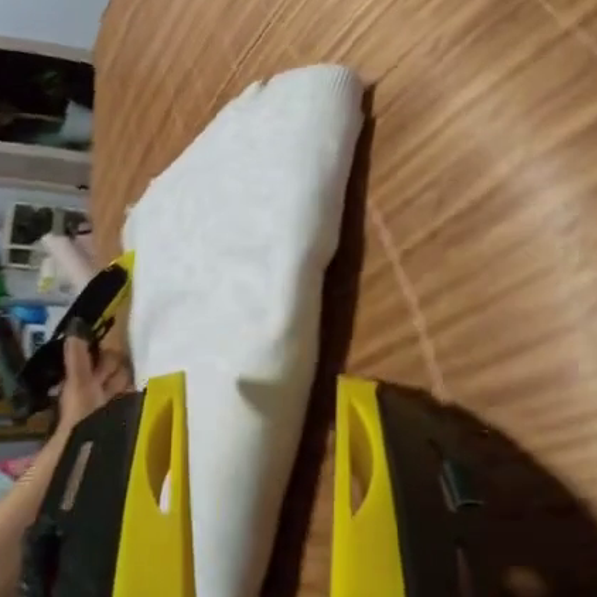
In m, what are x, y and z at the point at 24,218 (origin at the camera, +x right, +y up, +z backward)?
(-2.279, 0.803, -2.902)

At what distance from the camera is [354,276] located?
1.021ft

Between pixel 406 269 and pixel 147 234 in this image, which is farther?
pixel 147 234

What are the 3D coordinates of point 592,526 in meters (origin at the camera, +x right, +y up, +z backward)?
(0.163, -0.110, -0.156)

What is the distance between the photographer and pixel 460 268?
0.244m

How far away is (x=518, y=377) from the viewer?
0.678ft

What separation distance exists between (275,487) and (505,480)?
172mm

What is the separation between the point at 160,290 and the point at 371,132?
0.972 ft

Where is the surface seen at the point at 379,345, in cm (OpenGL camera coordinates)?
(6.0, -3.3, -28.6)

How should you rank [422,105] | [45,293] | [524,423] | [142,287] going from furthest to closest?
1. [45,293]
2. [142,287]
3. [422,105]
4. [524,423]

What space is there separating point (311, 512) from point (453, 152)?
304 mm

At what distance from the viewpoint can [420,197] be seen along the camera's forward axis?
0.885 ft

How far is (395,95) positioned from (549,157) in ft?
0.433

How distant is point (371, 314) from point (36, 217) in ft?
11.765

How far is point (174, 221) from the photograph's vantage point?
1.534 feet

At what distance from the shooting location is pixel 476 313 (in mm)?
233

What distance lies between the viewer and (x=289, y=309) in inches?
11.43

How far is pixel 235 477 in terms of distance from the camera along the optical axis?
0.283 meters

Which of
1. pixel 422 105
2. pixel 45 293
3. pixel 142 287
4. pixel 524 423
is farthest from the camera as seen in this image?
pixel 45 293

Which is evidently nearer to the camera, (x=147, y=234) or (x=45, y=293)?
(x=147, y=234)

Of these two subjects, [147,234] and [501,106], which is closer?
[501,106]

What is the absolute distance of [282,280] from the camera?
11.73 inches

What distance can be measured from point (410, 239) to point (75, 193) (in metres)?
3.537
